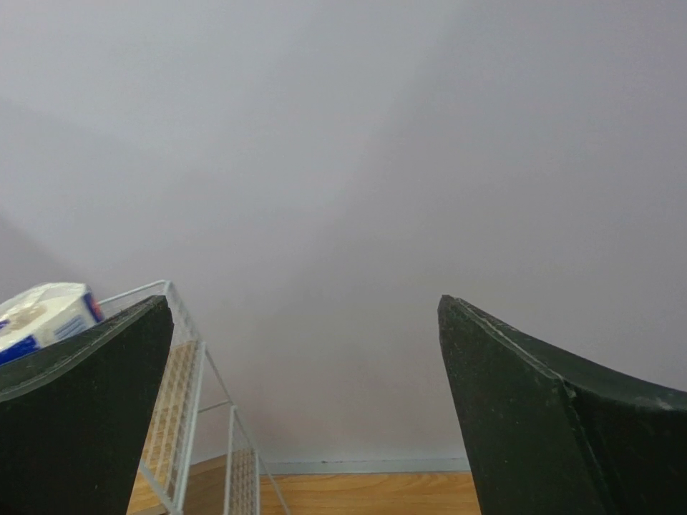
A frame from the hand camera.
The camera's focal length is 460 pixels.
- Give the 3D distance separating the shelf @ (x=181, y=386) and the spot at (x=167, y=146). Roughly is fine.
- ~0.32 m.
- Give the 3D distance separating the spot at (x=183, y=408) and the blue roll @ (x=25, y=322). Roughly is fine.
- ~0.13 m.
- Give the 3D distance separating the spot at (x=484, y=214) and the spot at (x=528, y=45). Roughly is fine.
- ~0.18 m.
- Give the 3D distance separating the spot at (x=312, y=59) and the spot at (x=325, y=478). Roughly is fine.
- ~0.64 m.
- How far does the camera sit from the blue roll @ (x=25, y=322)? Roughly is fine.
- ~0.31 m.
